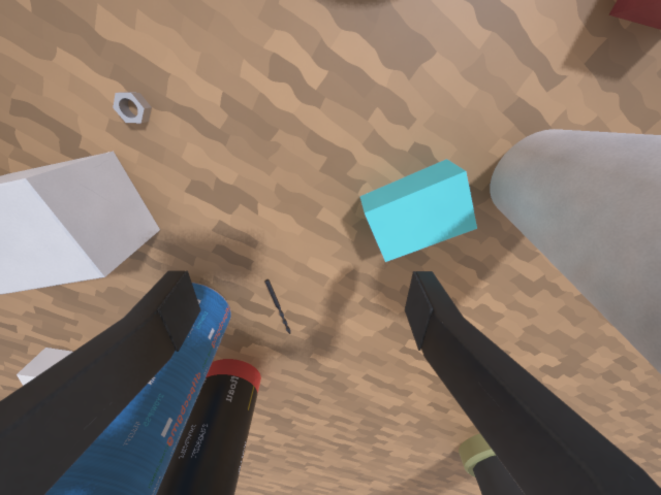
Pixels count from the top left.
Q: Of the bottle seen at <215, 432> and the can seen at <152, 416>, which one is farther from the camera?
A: The bottle.
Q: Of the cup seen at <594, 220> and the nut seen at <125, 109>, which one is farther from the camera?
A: The nut.
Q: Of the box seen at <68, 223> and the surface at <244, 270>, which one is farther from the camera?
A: The surface at <244, 270>.
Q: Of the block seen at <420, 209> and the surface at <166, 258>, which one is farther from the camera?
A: The surface at <166, 258>.
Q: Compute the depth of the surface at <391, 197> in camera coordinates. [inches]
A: 5.4in.
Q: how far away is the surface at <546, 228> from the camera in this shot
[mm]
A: 108mm.
